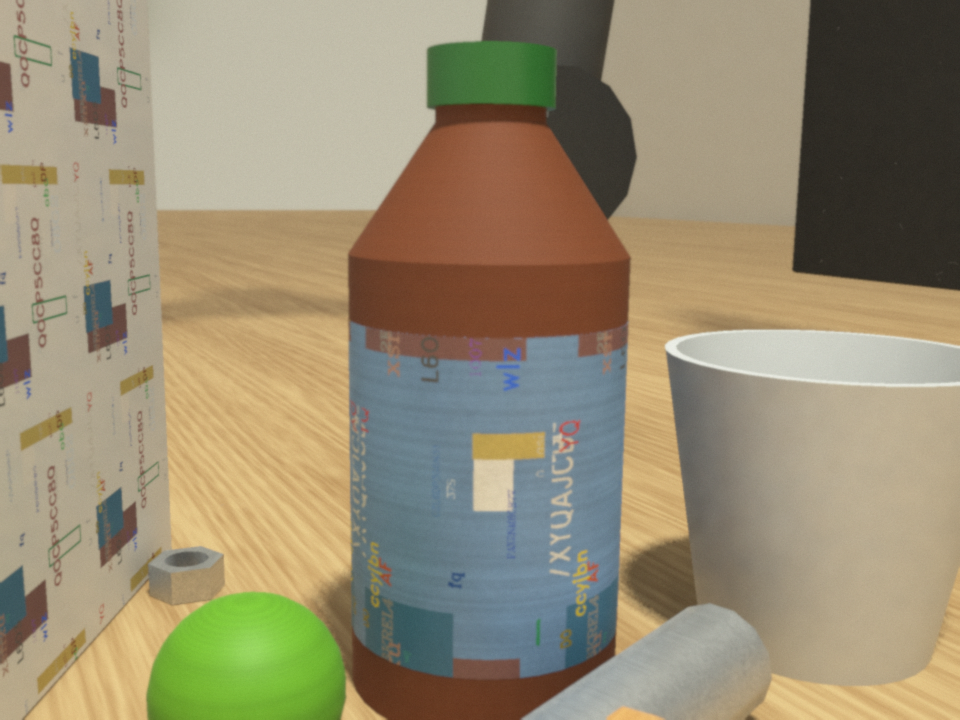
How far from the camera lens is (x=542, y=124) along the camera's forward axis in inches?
8.80

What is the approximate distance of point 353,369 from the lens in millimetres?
227

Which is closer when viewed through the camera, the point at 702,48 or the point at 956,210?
the point at 956,210

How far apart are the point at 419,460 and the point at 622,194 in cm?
26.7

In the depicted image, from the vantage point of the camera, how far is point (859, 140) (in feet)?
1.52

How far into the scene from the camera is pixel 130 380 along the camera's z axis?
11.42 inches

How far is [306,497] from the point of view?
391mm

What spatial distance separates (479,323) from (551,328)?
0.051 ft

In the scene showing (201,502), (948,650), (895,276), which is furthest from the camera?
(895,276)

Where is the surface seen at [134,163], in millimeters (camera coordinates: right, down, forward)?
(-102, -58, 290)

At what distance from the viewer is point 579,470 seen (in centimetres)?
21.7

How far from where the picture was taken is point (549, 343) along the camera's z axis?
208mm

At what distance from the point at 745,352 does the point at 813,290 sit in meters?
0.98

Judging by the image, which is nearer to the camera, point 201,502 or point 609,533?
point 609,533

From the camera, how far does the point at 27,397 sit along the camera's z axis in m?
0.23

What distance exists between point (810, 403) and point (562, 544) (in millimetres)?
66

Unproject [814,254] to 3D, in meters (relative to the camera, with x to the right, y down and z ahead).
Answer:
(0.167, -0.053, 0.492)
